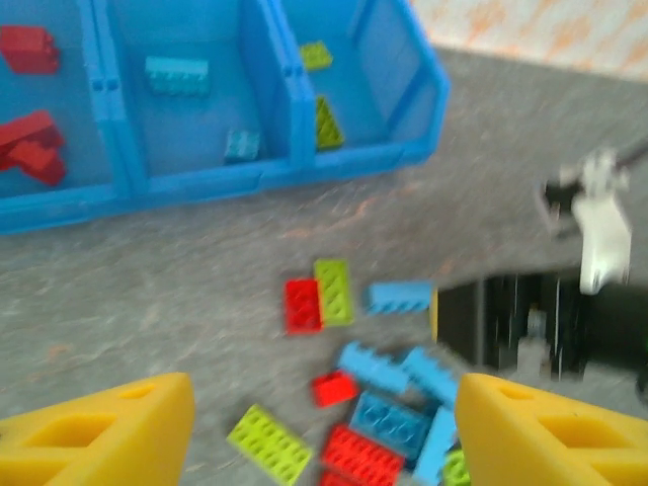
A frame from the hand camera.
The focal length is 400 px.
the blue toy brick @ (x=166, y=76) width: 3.7 cm
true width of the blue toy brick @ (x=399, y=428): 3.6 cm
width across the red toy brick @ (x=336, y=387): 2.4 cm
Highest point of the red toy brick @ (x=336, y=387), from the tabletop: 3.3 cm
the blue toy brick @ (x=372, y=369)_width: 2.6 cm
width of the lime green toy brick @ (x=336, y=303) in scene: 3.0 cm
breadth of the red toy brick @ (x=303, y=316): 3.1 cm
